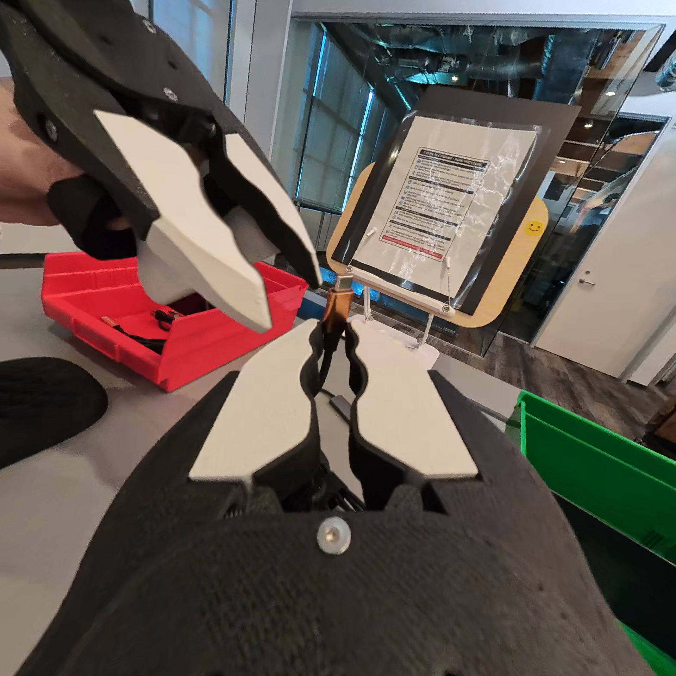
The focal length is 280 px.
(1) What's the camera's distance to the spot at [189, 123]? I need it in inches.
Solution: ~5.2 inches
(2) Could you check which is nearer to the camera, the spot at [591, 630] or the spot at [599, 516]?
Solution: the spot at [591, 630]
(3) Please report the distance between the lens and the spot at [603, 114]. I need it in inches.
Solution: ~108.2 inches
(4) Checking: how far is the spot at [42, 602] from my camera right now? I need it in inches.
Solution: ~6.5 inches
